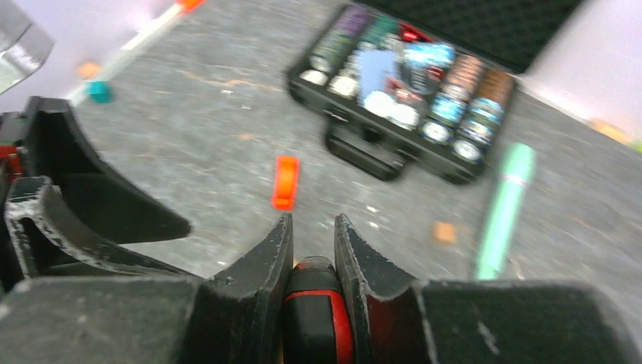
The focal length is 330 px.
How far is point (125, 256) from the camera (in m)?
0.162
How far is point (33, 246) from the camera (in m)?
0.121
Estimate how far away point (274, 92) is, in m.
0.563
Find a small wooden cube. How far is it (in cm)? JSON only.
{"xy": [444, 231], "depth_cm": 45.4}
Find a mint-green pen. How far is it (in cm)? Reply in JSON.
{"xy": [518, 163], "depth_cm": 48.2}
